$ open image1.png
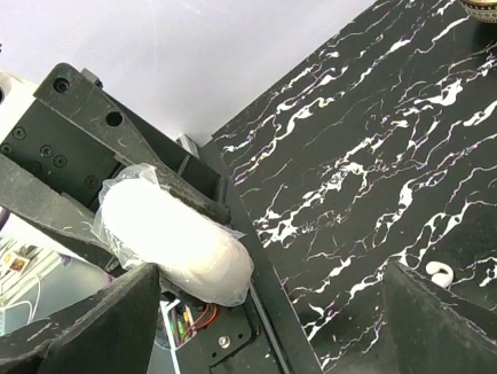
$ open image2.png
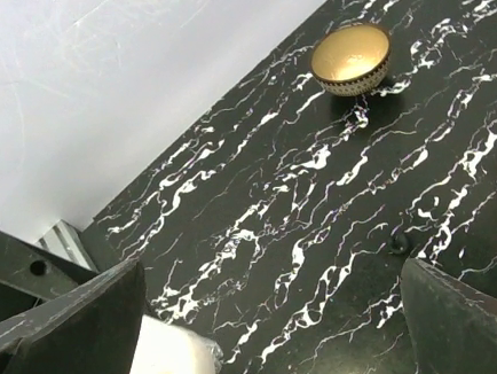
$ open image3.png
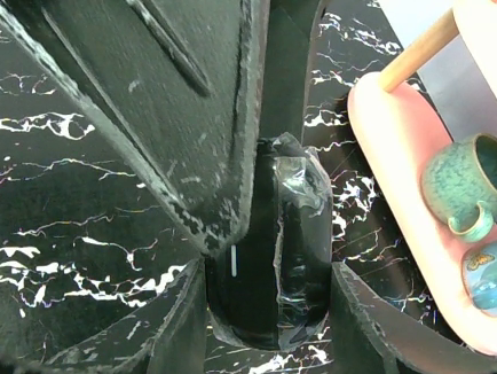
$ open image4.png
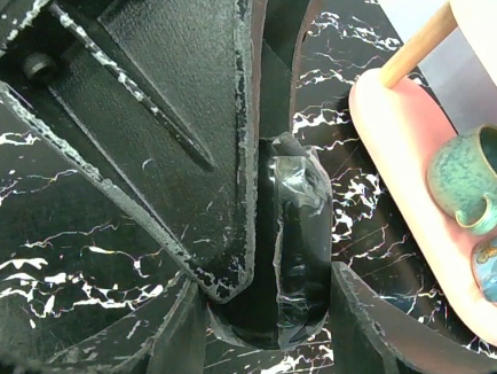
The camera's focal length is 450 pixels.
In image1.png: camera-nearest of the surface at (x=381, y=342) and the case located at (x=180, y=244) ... The case located at (x=180, y=244).
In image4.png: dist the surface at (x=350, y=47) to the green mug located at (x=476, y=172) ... 28.9 centimetres.
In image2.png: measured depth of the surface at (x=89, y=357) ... 10.5 centimetres.
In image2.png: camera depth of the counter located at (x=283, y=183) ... 59.8 centimetres.
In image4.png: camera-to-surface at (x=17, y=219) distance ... 34.4 centimetres.
